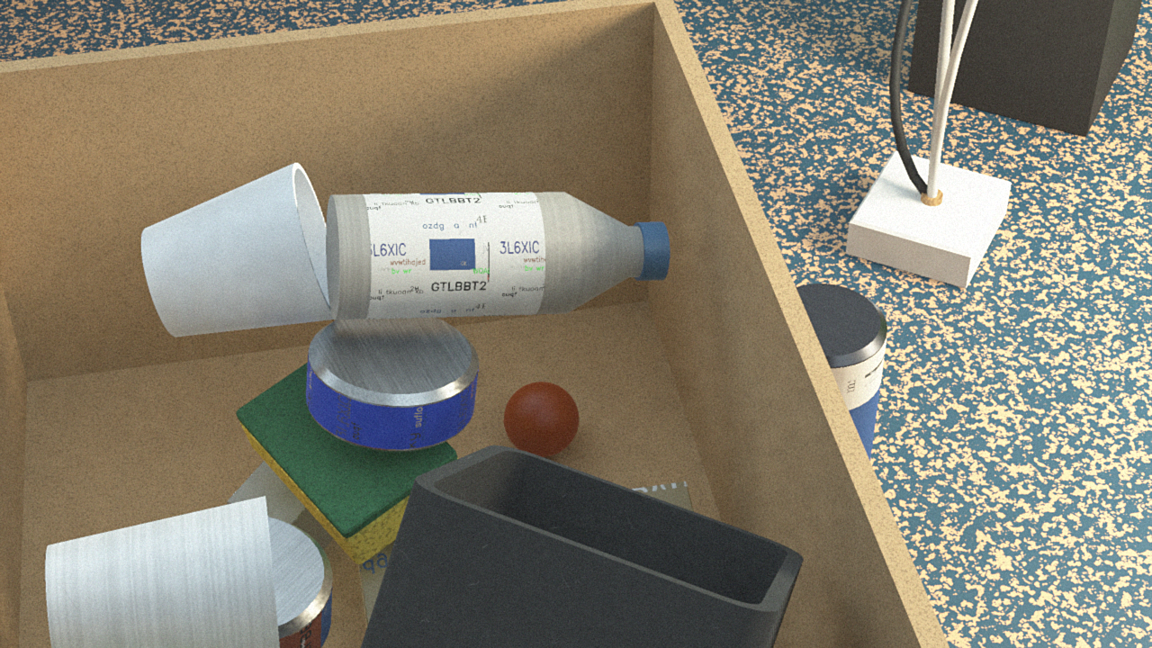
Check: the bottle seen at [480, 254] nearer than 0.6 m to camera?

no

Checking: how far is the ball seen at [541, 418] from my camera right now?

roughly 1.081 m

Could you estimate how far the spot at [916, 92] is from the camera?

roughly 1.382 m

